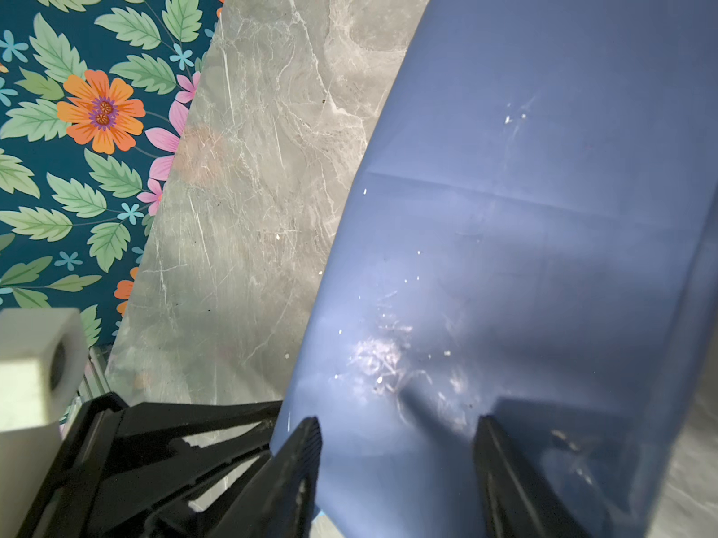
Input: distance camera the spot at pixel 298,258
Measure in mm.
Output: 280 millimeters
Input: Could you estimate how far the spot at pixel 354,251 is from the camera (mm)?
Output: 135 millimeters
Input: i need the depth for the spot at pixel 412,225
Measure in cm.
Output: 11.6 centimeters
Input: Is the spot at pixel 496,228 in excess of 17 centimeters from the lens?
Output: no
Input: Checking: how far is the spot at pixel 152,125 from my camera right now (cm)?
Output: 52.8 centimeters
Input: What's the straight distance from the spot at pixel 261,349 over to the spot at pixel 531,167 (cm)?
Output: 27.1 centimeters
